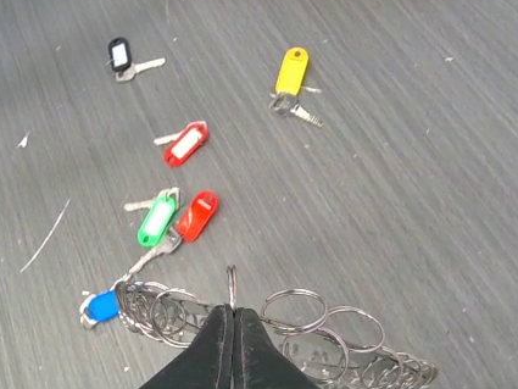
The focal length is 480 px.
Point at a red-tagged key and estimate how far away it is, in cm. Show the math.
Pixel: (202, 206)
Edge pixels: (183, 236), (213, 192)
Apparent size = √((213 − 183)² + (236 − 192)²) = 53 px
True size ≈ 4.6 cm
Distance from the camera = focal length × true size ÷ apparent size = 480 × 4.6 ÷ 53 = 41.7 cm
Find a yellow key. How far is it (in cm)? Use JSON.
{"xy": [298, 59], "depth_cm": 43.8}
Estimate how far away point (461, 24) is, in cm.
42.7
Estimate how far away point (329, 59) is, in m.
0.445
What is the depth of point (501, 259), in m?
0.350
